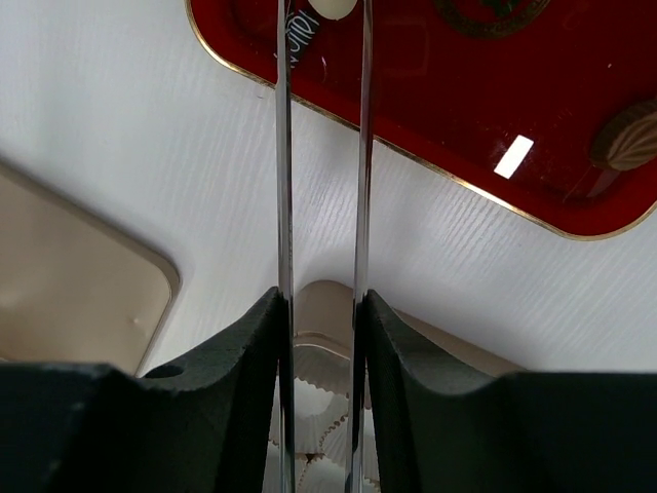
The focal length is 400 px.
pixel 623,276 depth estimate (inches) = 8.9
relative depth pixel 347,368 wrt pixel 465,366 (inches) = 6.9
depth to pixel 456,92 (inches) = 7.7
depth to pixel 58,403 (inches) = 1.3
